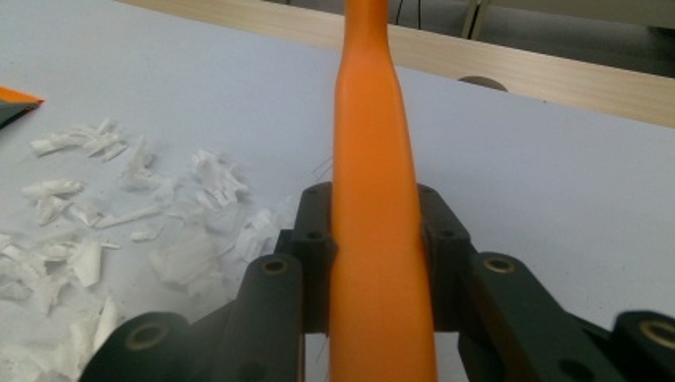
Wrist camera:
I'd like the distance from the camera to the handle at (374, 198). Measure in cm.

Around 7.6cm

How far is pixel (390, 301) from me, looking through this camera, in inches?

Around 2.9in

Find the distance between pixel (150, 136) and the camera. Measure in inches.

Around 10.0in

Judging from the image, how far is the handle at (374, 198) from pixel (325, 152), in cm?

Around 16.4cm

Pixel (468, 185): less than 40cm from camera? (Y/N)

Y

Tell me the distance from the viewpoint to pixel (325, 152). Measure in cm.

Around 23.7cm

